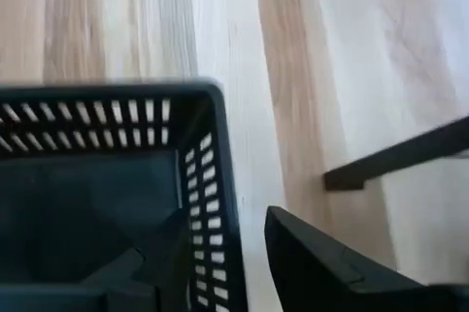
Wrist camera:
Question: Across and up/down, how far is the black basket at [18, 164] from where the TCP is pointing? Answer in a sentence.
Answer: Slide 10.3 cm to the left and 0.0 cm up.

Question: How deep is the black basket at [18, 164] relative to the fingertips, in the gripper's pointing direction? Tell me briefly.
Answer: 5.6 cm or so.

